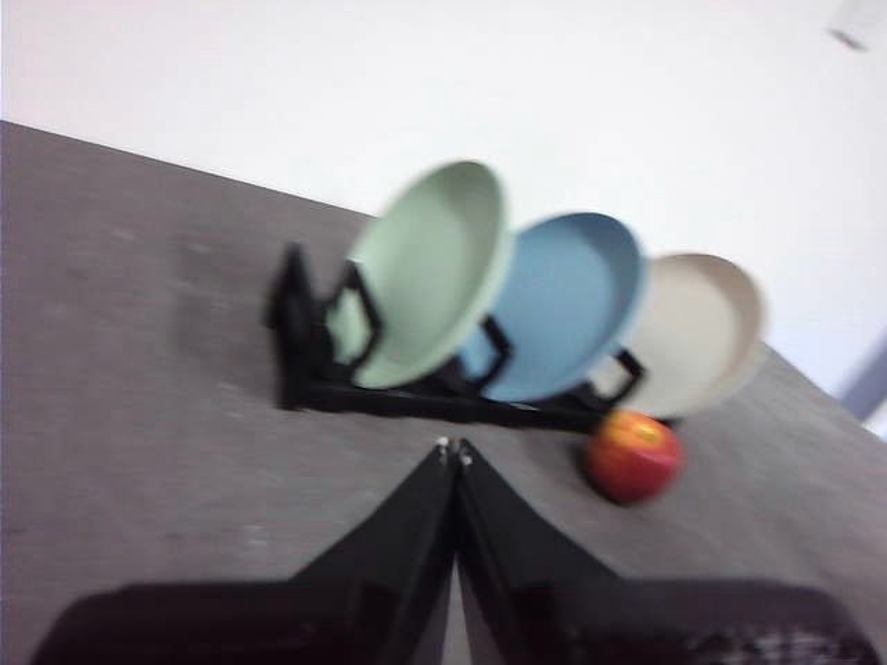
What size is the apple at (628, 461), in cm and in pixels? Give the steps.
True size ≈ 7.3 cm
Endpoints: (604, 492), (660, 423)
Size in the image = √((660 − 604)² + (492 − 423)²) = 89 px
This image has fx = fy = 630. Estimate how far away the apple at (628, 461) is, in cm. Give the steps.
Distance = focal length × true size / size in the image = 630 × 7.3 / 89 = 51.7 cm
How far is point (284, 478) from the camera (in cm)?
41.1
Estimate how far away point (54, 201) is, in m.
0.577
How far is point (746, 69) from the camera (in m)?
0.933
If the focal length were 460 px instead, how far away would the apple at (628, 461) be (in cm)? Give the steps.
Distance = focal length × true size / size in the image = 460 × 7.3 / 89 = 37.7 cm
